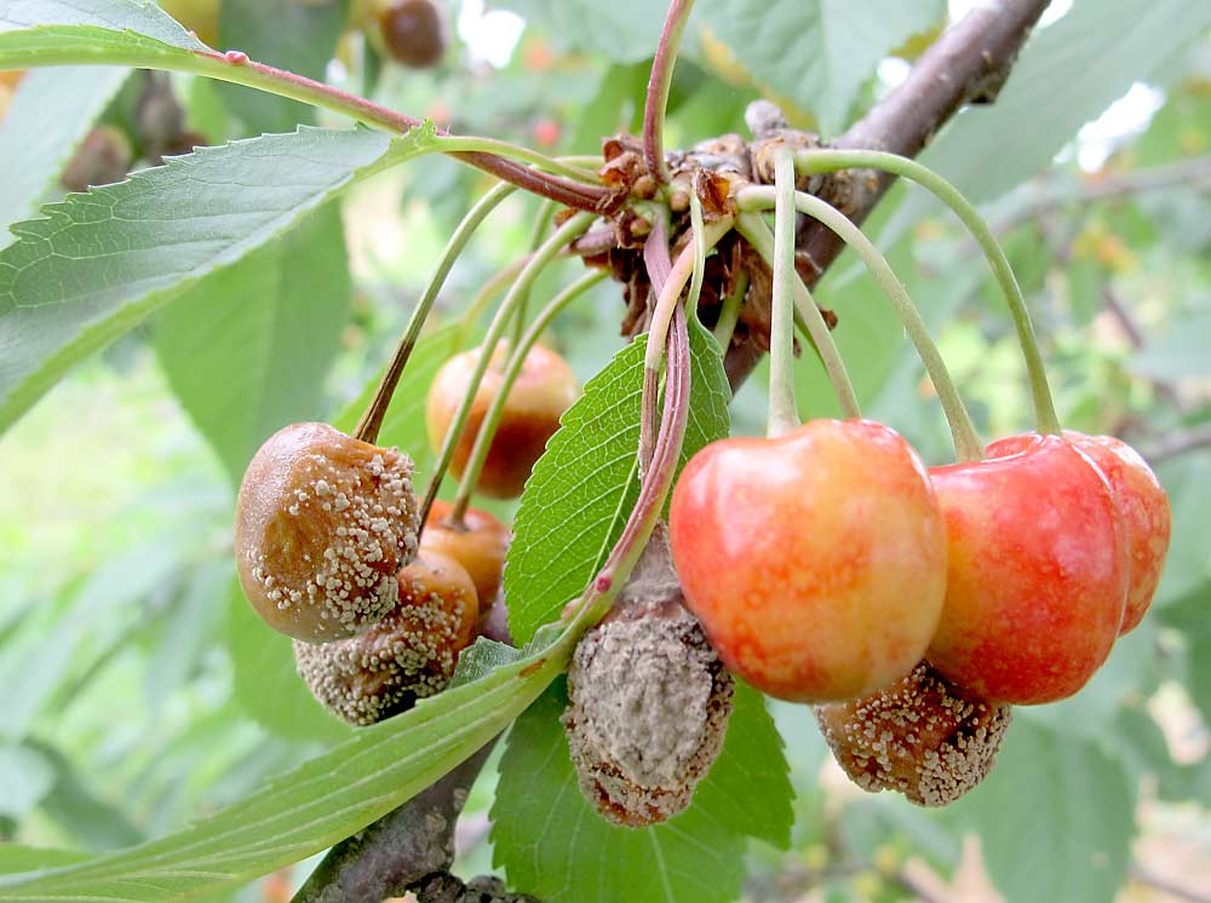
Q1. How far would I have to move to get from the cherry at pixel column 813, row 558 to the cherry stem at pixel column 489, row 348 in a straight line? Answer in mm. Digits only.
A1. 54

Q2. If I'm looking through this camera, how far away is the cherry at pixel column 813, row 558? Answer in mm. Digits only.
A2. 124

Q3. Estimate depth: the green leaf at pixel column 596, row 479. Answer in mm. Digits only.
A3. 149

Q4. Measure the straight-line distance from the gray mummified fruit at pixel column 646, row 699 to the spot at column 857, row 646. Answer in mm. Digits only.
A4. 17

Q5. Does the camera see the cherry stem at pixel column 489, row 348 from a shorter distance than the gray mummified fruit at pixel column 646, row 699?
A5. no

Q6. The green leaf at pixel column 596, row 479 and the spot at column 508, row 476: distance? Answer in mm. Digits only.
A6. 40

